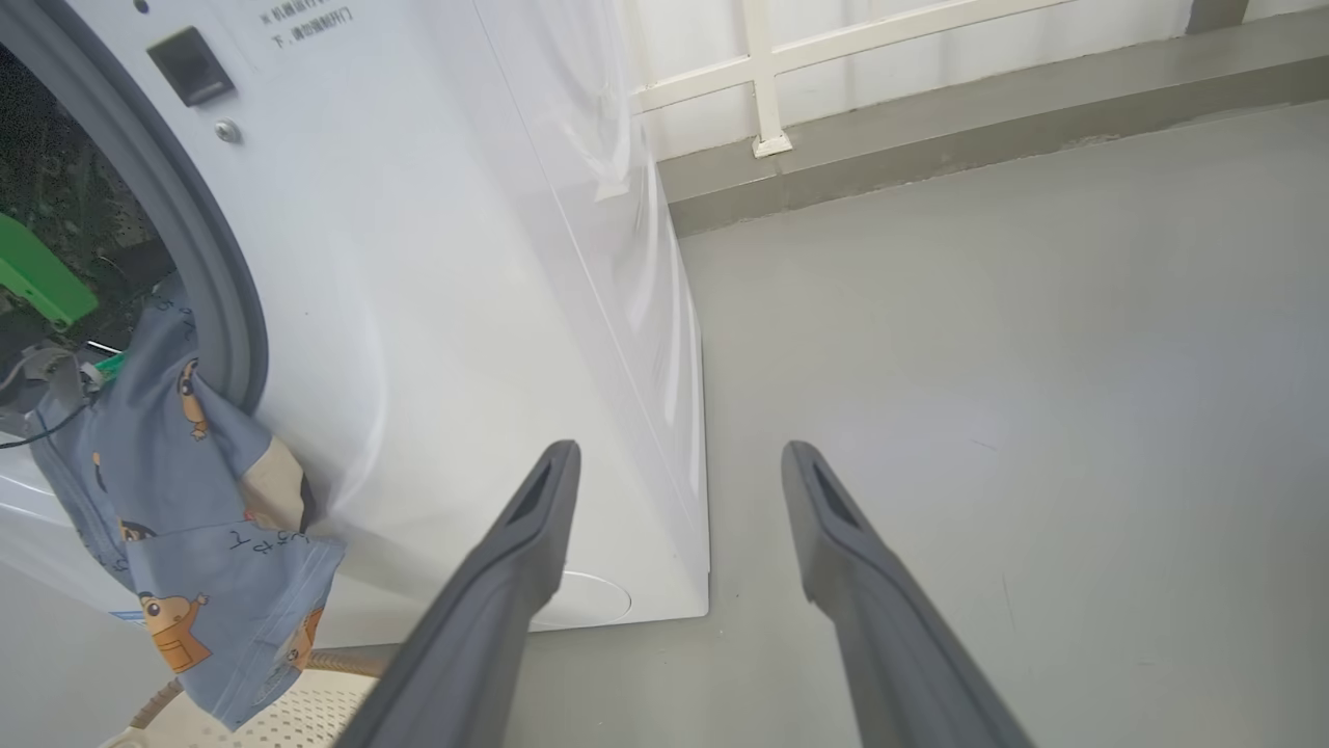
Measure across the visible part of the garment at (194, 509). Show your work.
Actual span ≈ 19.2 cm
Opposite edges: (112, 381), (299, 672)
Span in pixels = √((299 - 112)² + (672 - 381)²) = 346 px
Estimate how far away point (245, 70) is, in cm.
16.1
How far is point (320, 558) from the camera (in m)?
0.292
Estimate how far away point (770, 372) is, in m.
0.612
